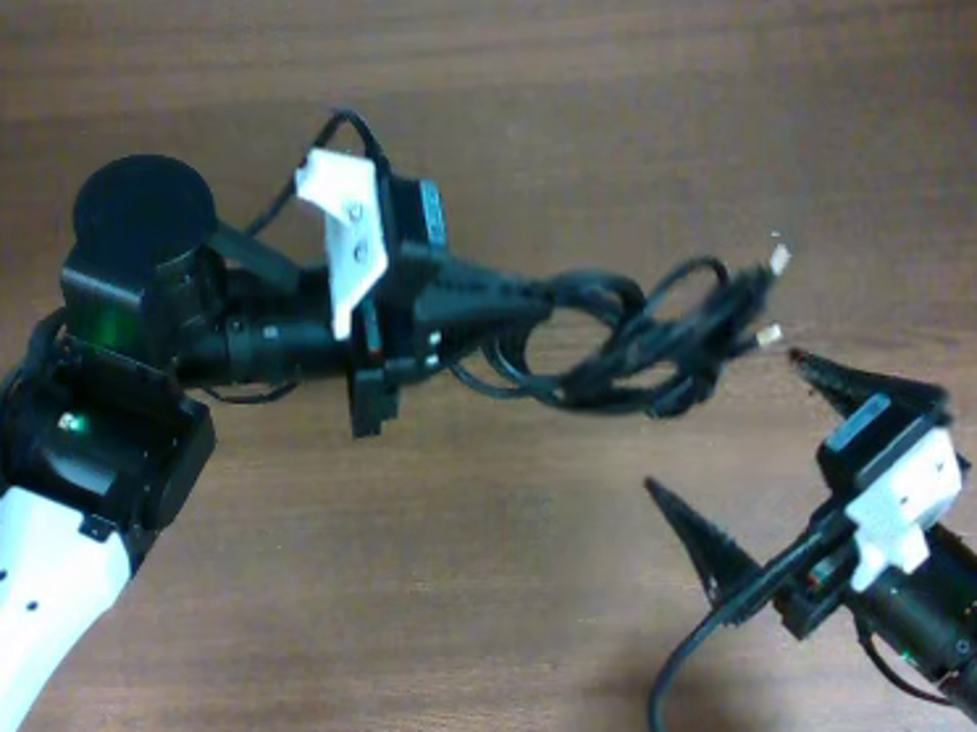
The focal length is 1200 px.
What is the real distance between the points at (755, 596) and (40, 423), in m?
0.321
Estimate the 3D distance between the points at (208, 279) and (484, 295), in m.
0.132
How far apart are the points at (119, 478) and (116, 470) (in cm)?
0.4
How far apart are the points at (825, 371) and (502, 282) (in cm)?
16.8
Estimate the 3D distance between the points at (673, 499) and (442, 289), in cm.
15.4
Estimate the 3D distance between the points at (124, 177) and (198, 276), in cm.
5.0
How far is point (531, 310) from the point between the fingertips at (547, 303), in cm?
1.1
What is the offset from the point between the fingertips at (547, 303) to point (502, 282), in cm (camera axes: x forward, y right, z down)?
-1.5, -2.3, -0.9
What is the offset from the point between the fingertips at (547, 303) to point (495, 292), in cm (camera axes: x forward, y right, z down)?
-2.0, -2.7, -0.4
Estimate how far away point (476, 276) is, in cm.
55.9
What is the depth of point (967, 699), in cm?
51.7
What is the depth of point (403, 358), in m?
0.523
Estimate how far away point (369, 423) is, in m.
0.560
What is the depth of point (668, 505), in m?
0.585
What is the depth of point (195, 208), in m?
0.478
